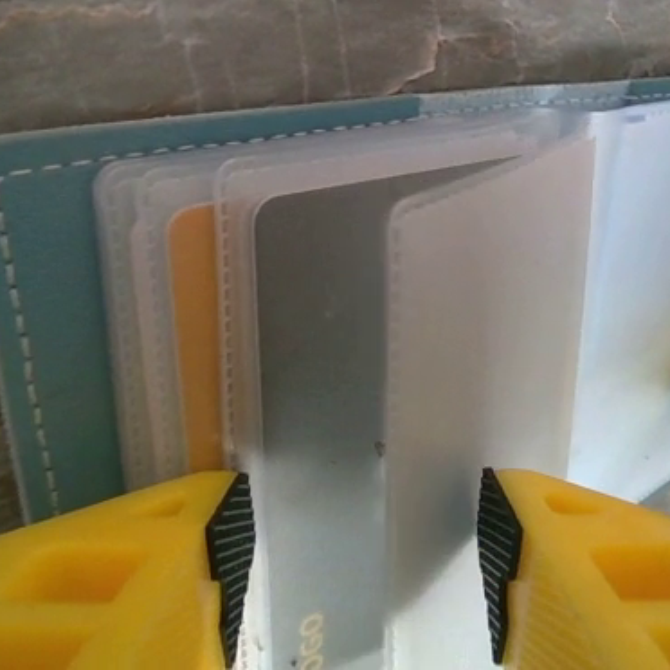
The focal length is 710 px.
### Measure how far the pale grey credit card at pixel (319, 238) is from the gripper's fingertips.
35 millimeters

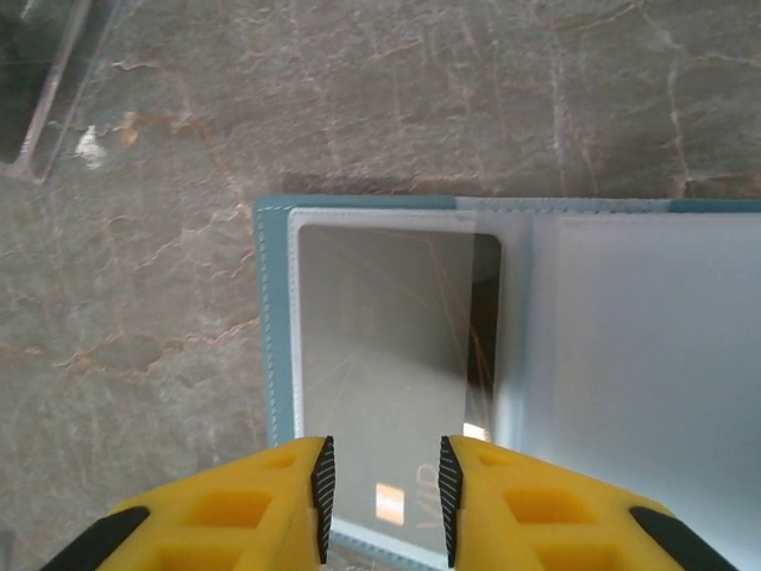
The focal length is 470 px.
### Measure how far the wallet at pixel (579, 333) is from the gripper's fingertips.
47 millimeters

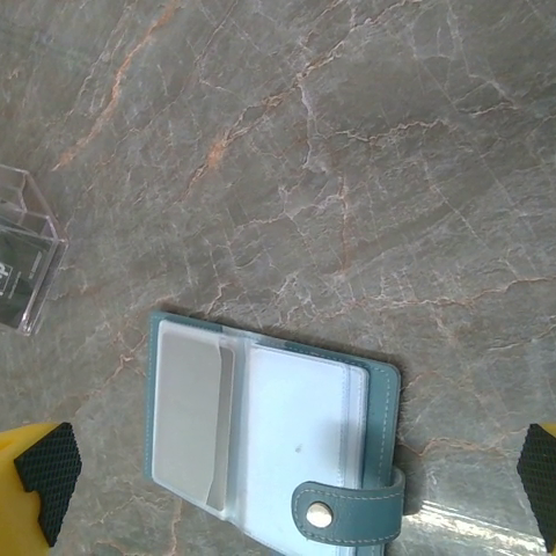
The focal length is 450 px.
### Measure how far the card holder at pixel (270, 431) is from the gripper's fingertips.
127 millimeters

